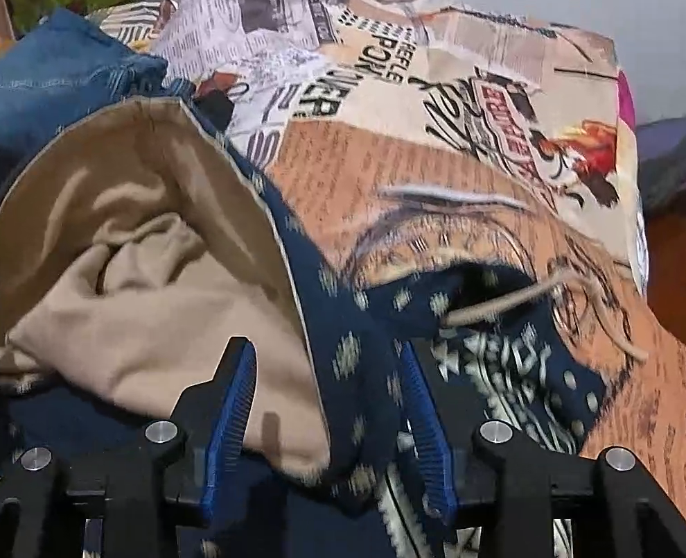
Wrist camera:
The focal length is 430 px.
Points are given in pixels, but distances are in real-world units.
How far is point [628, 98] located from point [676, 107]?
~94.5 cm
Distance, point [564, 354] to point [531, 123]?
Around 42.7 cm, point to point.
Does the camera see point [495, 540] at a greater distance than point [676, 107]? Return a boolean.
False
When you look at this picture and think about how far things are from the camera, which would you say is nearer, point [572, 336] or point [125, 153]?
Point [125, 153], I think.
How far away does point [564, 354] sit from the point where this was shot?
20.6 cm, roughly.
If I'm looking through this camera, how far away is point [531, 123]?
Around 52.1 cm.
distance camera point [628, 98]
Estimated at 57.7 cm.
Length of the straight line joining point [495, 540] and point [572, 336]?
The distance is about 22.5 cm.
